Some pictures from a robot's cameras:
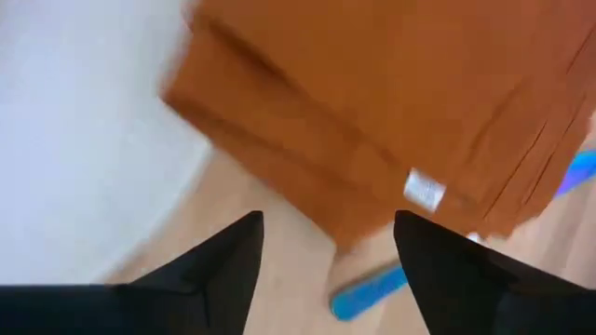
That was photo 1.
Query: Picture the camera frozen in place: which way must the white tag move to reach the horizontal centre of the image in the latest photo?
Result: left
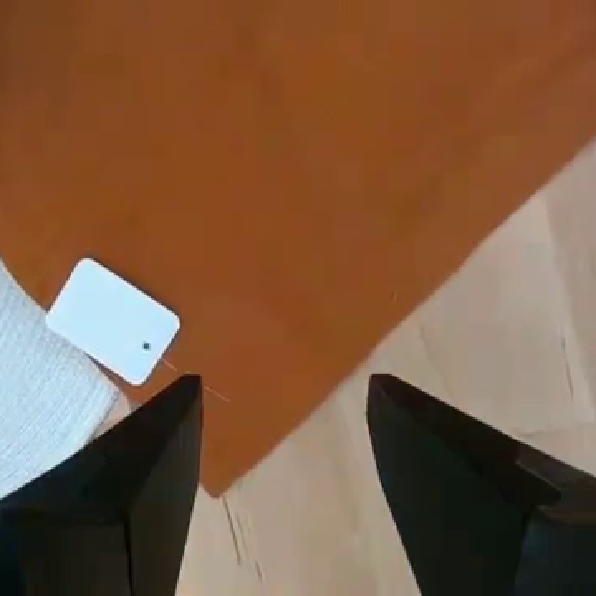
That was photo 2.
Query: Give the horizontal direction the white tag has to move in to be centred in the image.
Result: right
